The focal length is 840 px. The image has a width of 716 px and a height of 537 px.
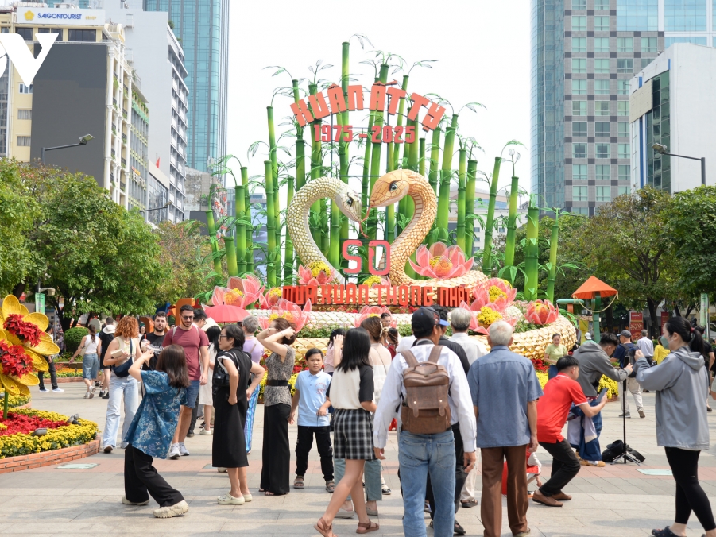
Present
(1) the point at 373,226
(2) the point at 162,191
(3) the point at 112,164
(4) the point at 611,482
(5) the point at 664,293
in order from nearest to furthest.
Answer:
(4) the point at 611,482 < (1) the point at 373,226 < (5) the point at 664,293 < (3) the point at 112,164 < (2) the point at 162,191

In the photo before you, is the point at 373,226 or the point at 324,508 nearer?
the point at 324,508

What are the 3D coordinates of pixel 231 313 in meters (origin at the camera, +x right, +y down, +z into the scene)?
(-2.38, 0.84, 15.83)

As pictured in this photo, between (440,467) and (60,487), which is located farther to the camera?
(60,487)

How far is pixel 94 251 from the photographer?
2659 cm

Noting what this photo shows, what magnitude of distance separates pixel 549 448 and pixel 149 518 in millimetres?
3151

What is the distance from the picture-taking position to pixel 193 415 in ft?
36.8

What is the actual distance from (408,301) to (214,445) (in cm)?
1242

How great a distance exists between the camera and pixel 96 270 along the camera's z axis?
27.1m

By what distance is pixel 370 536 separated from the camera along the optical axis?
19.5 ft

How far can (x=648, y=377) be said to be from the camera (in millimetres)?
5939

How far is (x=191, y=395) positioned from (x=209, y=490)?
91.5 inches

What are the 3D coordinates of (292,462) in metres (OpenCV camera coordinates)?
(-0.71, 2.09, 9.07)

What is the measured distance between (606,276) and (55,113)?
3749 centimetres

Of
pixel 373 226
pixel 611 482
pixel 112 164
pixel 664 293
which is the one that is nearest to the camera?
pixel 611 482

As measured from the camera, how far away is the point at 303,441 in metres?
7.61

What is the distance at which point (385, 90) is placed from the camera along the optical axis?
21.9m

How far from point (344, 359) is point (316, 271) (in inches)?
544

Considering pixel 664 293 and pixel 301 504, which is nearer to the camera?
pixel 301 504

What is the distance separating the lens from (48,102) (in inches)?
2147

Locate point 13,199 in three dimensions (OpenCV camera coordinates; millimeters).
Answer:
(-7802, -1555, 18974)

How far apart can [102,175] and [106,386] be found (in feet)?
135

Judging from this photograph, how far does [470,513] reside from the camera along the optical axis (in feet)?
21.9
